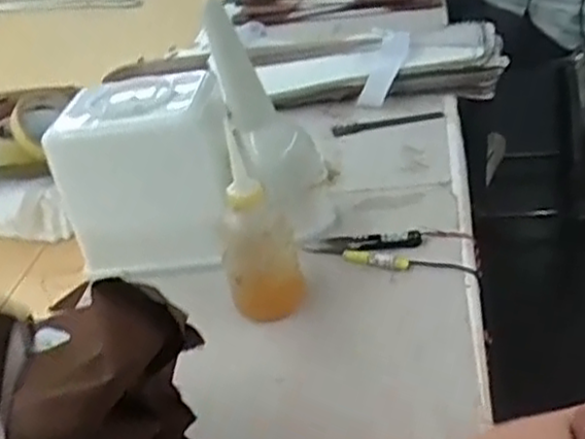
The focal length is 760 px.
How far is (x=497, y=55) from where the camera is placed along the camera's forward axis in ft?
3.376

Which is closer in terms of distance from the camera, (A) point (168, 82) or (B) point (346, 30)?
(A) point (168, 82)

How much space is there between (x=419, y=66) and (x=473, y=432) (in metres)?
0.618

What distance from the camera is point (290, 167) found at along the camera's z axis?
2.449 ft

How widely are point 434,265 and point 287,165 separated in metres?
0.172

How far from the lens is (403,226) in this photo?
0.746m

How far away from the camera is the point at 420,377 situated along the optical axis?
22.57 inches

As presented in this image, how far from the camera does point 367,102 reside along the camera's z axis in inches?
39.51

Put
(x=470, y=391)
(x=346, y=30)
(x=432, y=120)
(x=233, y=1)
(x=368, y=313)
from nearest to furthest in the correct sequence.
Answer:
(x=470, y=391) → (x=368, y=313) → (x=432, y=120) → (x=346, y=30) → (x=233, y=1)

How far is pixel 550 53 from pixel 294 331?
5.122 ft

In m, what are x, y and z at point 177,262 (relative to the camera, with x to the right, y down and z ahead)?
(-0.111, 0.042, 0.750)

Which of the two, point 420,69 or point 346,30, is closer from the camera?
point 420,69

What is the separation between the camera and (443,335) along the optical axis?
0.610m

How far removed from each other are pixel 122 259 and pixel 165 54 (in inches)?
24.53

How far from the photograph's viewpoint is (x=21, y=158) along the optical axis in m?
0.803

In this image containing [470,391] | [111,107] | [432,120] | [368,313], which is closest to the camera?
[470,391]

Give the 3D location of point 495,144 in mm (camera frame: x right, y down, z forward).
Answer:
(559, -205, 2077)

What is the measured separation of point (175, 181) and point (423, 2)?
0.783 m

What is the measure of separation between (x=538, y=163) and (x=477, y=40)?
4.913 feet

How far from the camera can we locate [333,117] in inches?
38.63

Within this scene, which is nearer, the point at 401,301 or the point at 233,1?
the point at 401,301

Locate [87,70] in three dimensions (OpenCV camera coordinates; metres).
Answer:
(-0.368, -0.267, 1.390)

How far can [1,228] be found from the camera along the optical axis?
0.841 metres
